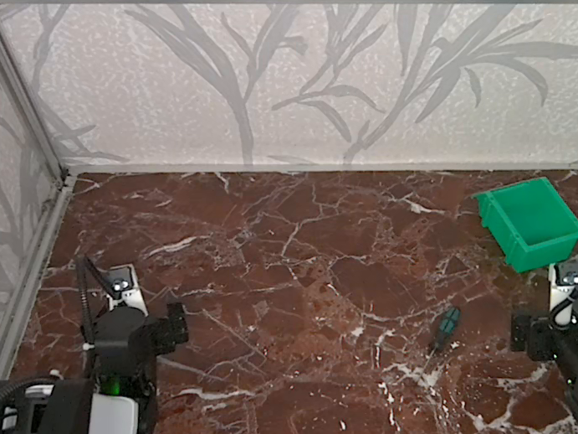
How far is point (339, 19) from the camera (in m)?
1.032
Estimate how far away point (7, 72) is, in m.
1.053
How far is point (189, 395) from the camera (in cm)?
93.6
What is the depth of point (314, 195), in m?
1.200
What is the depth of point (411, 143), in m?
1.241
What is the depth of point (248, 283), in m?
1.065
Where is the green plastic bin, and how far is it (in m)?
(529, 223), 1.052 m
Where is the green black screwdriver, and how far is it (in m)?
(452, 321), 0.997 m
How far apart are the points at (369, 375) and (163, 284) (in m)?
0.388
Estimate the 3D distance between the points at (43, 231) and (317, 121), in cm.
57.7
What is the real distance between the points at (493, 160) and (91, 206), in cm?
81.1
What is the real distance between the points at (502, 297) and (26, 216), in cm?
89.4
